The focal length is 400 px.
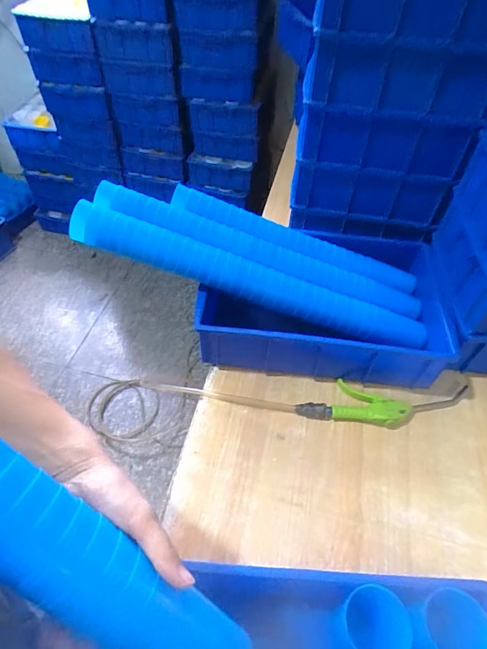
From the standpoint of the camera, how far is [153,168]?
164.5 cm

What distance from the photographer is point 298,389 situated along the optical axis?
25.81 inches

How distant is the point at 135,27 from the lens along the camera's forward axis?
118.5cm

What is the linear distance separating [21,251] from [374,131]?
1729 mm

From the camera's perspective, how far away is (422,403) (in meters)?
0.65

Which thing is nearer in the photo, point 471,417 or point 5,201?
point 471,417

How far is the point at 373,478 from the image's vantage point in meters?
0.58

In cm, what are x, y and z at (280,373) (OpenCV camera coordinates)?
(6.2, 8.3, 66.9)

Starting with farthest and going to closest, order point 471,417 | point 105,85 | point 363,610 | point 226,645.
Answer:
point 105,85, point 471,417, point 363,610, point 226,645

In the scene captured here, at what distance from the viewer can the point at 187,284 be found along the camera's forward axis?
1796 mm

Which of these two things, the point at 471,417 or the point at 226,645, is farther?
the point at 471,417

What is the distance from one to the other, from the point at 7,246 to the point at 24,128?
0.52 m

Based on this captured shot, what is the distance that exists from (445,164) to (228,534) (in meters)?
0.69

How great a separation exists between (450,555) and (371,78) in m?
0.70

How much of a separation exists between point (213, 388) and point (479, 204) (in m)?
0.51

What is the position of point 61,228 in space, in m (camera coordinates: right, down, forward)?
(-0.866, -0.457, 1.897)

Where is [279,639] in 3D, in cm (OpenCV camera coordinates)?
(3.6, 31.3, 39.7)

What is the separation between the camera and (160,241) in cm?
59.3

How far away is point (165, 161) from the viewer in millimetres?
1613

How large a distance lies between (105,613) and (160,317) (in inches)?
57.95

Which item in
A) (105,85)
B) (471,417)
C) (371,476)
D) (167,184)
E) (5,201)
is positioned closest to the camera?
(371,476)

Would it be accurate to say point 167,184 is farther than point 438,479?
Yes

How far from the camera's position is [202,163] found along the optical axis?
1.54m
